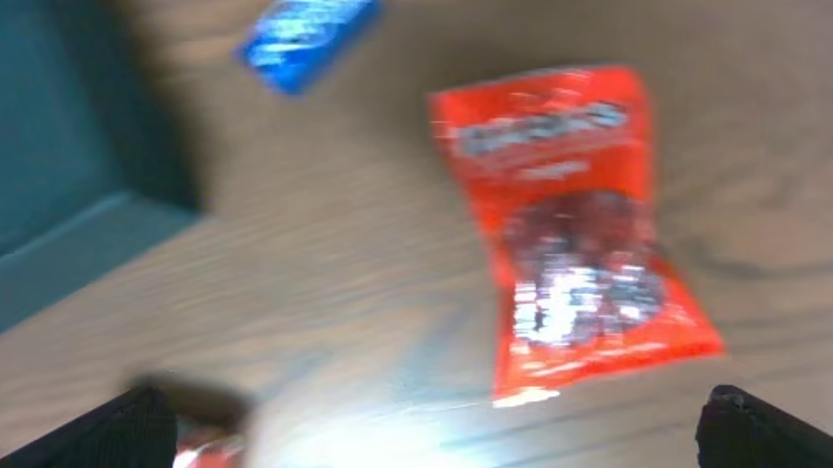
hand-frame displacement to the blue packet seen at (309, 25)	left by 7 centimetres / up by 5 centimetres / forward by 25 centimetres
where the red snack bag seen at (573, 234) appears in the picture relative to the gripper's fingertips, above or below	above
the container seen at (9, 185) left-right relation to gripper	left
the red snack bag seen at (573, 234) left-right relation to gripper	right
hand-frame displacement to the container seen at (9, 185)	left by 26 centimetres / down by 4 centimetres / forward by 23 centimetres
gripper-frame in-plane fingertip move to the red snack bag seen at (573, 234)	right by 7 centimetres / down by 4 centimetres
